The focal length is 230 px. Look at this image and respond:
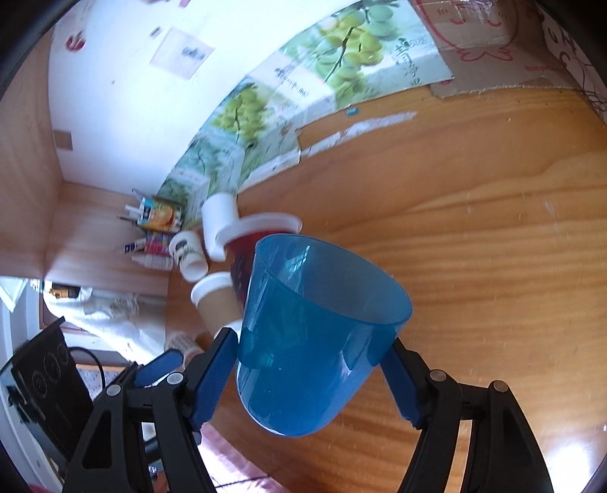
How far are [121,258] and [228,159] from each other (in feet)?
1.465

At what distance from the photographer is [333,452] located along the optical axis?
0.656 ft

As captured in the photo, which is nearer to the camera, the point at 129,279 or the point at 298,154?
the point at 298,154

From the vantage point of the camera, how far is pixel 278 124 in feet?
1.074

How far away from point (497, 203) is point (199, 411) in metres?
0.219

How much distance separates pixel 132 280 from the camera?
55.5 centimetres

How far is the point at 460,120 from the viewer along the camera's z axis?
0.481 ft

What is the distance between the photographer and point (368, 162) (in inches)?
8.39

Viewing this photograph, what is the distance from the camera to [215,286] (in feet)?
0.929

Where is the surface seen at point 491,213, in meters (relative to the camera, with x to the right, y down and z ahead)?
(0.140, -0.041, 0.135)

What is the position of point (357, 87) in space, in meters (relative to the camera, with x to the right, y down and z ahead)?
(0.063, -0.223, 0.225)

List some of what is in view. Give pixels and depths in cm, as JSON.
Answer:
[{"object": "wooden table", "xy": [493, 266], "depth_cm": 13.3}, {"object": "translucent blue plastic cup", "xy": [315, 334], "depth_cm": 7.6}]

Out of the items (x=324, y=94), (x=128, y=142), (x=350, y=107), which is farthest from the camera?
(x=128, y=142)

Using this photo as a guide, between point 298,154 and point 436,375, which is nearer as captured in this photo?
point 436,375

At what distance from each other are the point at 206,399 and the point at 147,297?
27.71 inches

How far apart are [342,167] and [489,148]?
155 mm

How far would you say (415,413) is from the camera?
6.3 centimetres

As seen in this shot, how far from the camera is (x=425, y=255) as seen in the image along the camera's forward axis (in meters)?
0.171
